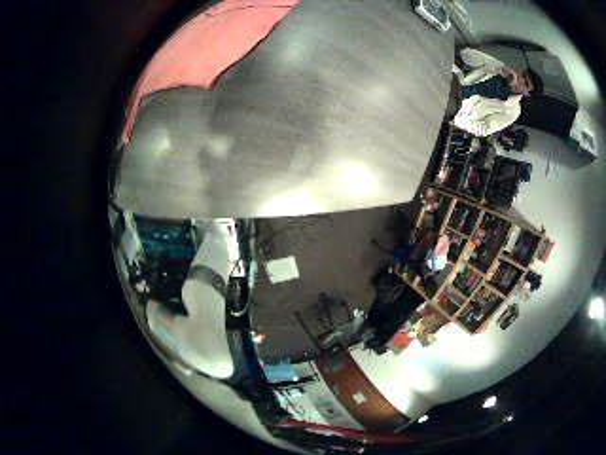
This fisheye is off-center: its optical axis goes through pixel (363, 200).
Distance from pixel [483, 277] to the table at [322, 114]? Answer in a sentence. The vector from the table at [322, 114] to pixel [483, 277] has a length of 1.97m.
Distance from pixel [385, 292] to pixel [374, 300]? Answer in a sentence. The vector from pixel [374, 300] to pixel [385, 292] has a length of 0.80m.
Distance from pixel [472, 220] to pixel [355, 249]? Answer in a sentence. The vector from pixel [355, 249] to pixel [472, 220] has a length of 1.61m.
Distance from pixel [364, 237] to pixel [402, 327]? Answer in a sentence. The vector from pixel [402, 327] to pixel [364, 237] has a length of 1.64m.
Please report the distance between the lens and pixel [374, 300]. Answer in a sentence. In this image, the depth of pixel [374, 300] is roughly 2.22m.
